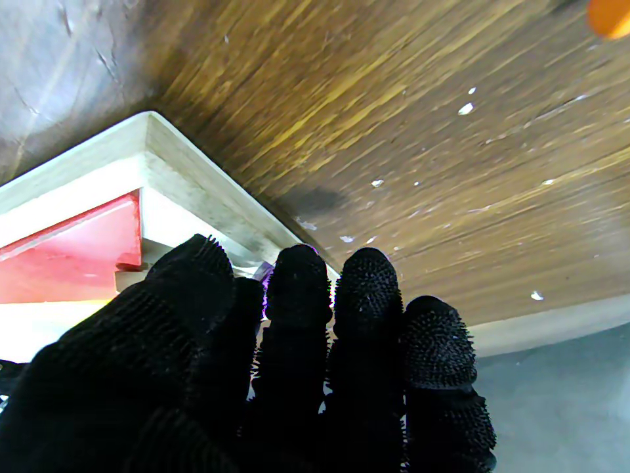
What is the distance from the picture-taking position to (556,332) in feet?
1.14

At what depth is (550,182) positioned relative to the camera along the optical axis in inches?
4.93

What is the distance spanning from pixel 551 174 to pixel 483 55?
0.204ft

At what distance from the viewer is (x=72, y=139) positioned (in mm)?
79

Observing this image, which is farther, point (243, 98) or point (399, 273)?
point (399, 273)

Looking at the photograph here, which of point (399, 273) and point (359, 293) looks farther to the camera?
point (399, 273)

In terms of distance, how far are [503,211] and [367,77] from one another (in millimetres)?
91

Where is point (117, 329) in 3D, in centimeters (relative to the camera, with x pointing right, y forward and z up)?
(-3.4, 5.7, -1.6)

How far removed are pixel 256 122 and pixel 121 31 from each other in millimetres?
32

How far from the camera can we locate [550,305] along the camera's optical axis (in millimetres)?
313

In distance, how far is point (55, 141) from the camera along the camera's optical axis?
80mm

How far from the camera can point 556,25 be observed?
0.233 feet

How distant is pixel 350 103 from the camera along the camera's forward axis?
82 millimetres

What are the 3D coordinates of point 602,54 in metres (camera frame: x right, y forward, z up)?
(0.056, 0.078, 0.036)

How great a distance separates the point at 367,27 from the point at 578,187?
10.3 centimetres

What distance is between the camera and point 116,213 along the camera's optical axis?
3.43 inches

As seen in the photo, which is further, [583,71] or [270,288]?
[270,288]

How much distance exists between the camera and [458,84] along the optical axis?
0.08 m

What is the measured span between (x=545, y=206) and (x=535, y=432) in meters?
0.31

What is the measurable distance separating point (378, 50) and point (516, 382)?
389mm

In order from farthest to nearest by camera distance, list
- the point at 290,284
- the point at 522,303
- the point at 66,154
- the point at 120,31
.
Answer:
the point at 522,303 → the point at 290,284 → the point at 66,154 → the point at 120,31

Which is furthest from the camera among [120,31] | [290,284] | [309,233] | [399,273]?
[399,273]

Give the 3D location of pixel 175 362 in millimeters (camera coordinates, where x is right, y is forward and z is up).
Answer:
(-25, 61, -23)
